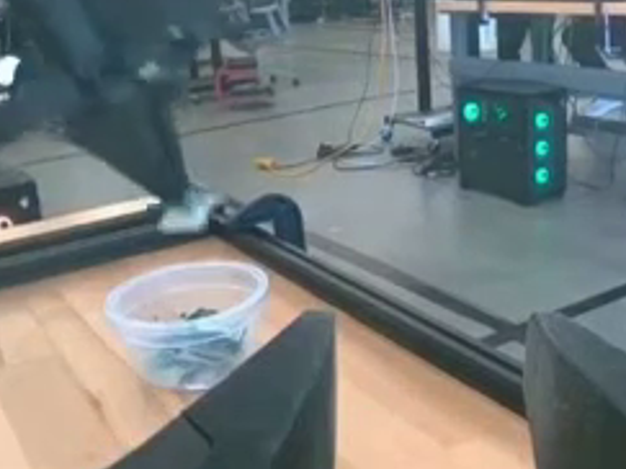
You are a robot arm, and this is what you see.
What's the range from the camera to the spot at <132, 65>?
0.47 metres.
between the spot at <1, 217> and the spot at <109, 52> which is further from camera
The spot at <1, 217>.
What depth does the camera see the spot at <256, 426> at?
0.08 metres.
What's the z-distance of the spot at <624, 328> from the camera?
2.32 metres.
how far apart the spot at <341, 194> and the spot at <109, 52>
3.35 metres.
